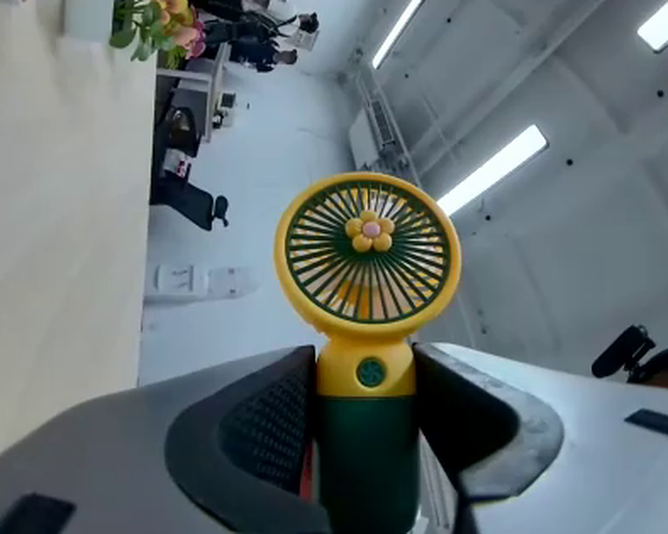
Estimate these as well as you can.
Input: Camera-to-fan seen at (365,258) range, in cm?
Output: The camera is 10 centimetres from the fan seen at (365,258).
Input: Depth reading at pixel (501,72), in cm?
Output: Roughly 195 centimetres from the viewpoint.
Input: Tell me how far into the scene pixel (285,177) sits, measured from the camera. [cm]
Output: Somewhere near 346 centimetres.
